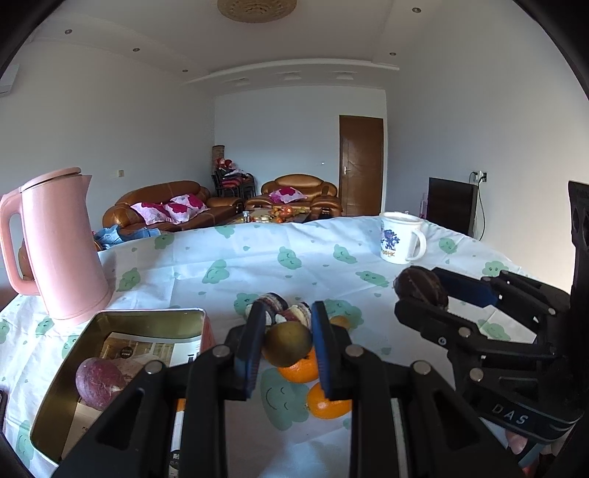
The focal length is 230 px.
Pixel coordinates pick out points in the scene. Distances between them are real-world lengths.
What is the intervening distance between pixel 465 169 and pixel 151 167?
3.74m

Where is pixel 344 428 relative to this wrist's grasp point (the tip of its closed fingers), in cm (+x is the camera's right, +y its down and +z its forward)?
(4.5, 10.7, 0.4)

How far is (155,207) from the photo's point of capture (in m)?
2.15

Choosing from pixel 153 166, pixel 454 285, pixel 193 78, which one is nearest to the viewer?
pixel 454 285

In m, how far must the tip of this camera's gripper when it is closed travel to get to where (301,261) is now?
0.32

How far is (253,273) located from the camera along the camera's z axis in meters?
0.40

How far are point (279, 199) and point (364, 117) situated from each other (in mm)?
2424

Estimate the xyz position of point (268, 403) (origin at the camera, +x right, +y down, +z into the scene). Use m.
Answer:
(-0.017, 0.132, 0.162)

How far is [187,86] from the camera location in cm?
296.7

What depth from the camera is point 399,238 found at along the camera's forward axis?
1.374ft

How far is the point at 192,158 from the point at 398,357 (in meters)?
4.29

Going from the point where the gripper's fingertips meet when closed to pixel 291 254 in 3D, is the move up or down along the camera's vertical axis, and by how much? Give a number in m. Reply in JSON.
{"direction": "up", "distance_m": 0.028}

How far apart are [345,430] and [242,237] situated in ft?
1.28

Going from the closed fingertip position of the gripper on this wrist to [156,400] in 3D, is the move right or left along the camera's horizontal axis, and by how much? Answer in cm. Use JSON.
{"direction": "left", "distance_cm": 4.1}

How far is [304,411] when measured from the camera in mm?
154

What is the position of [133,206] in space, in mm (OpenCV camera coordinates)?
(-1745, -506, 2069)

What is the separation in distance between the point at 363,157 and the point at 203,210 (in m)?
3.10

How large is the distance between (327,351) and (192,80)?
4.62 meters

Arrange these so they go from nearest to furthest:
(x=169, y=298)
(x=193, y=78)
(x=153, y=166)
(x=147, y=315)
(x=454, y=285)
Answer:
(x=454, y=285) < (x=147, y=315) < (x=169, y=298) < (x=153, y=166) < (x=193, y=78)

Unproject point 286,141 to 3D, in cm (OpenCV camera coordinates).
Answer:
(-2.5, -216.8, 403.9)

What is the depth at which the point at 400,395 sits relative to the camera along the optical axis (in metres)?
0.06

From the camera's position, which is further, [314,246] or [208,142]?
[208,142]

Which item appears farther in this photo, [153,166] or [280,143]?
[280,143]

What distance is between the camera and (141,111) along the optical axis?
7.154 ft

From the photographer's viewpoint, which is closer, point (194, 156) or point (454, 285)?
point (454, 285)

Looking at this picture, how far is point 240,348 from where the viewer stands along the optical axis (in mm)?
82

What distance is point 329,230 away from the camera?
510 mm
